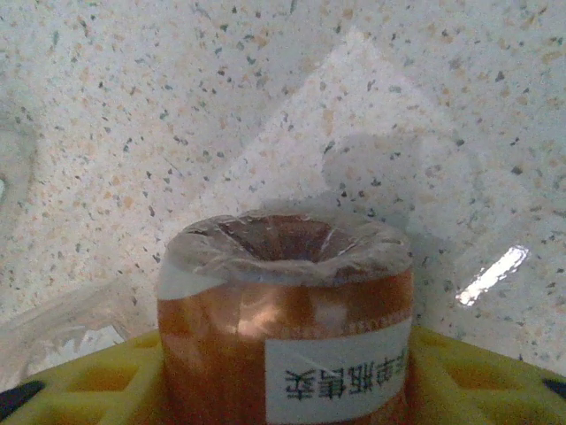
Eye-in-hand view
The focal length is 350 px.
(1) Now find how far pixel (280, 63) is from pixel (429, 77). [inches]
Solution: 1.7 in
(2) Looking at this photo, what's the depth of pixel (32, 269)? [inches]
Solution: 5.5 in
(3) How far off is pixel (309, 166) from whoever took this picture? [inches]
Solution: 4.3 in
